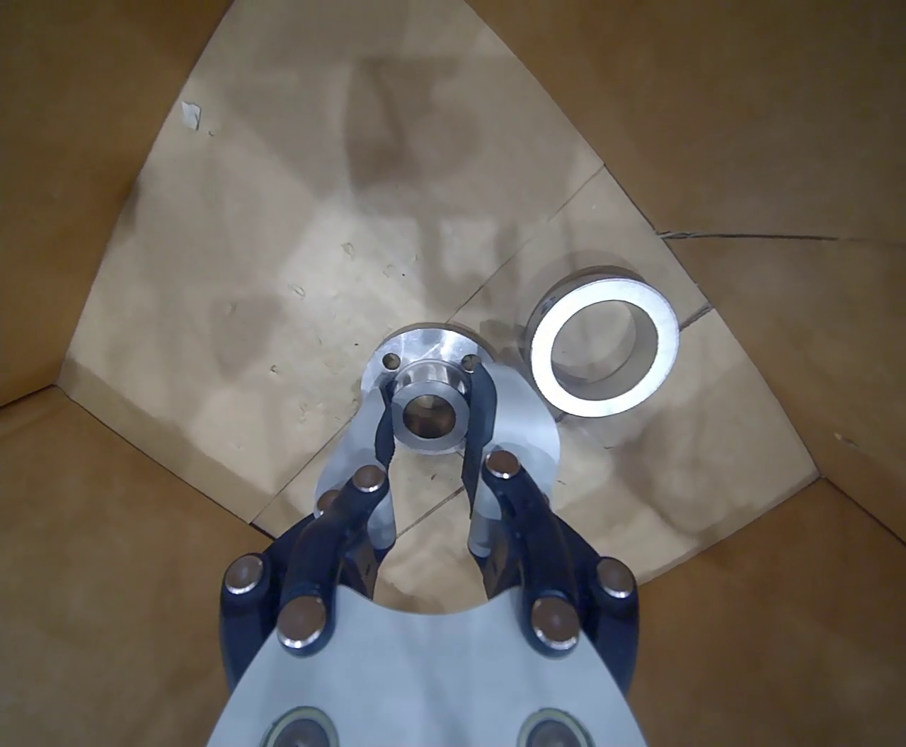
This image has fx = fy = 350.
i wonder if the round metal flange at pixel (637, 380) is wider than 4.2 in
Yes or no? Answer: no
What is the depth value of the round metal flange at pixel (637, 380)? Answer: 5.1 in
